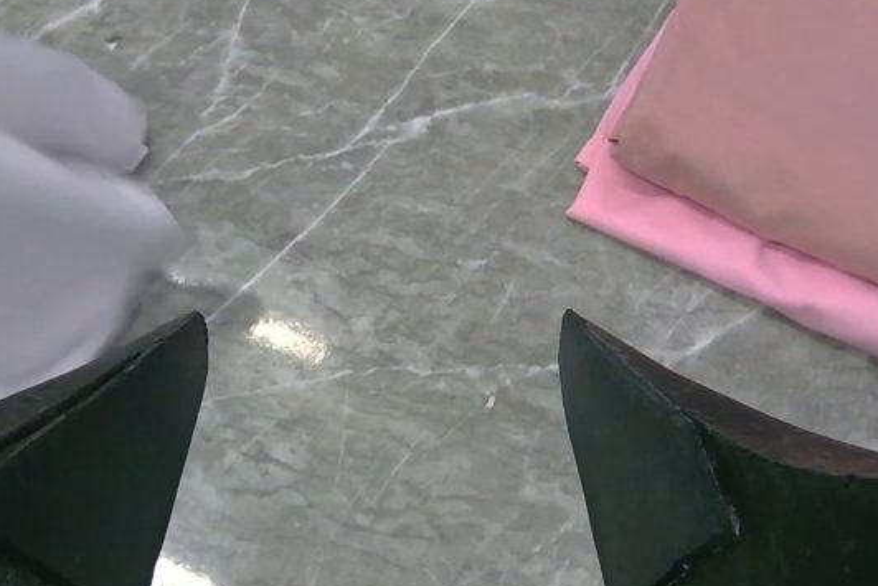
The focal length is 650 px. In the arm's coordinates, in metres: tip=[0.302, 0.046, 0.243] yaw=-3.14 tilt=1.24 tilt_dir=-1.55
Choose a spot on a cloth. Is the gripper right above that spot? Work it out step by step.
Cloth: pixel (773, 113)
Where the gripper would land: (415, 429)
Error right in the image ≈ 0.207 m
Error up in the image ≈ 0.171 m
Image right, in the arm's axes = (cos(yaw), sin(yaw)) = (cos(-3.14), sin(-3.14)) = (-1.000, -0.002)
Image up, in the arm's axes = (-sin(yaw), cos(yaw)) = (0.002, -1.000)
Move = error right * image right + error up * image up = 0.207 * (-1.000, -0.002) + 0.171 * (0.002, -1.000) = (-0.207, -0.171) m
New position = tip + move = (0.302, 0.046) + (-0.207, -0.171) = (0.095, -0.125) m
Length of the move = sqrt((-0.207)^2 + (-0.171)^2) = 0.268 m
Lined up (within 0.02 m)? 0.268 >= 0.02, so no
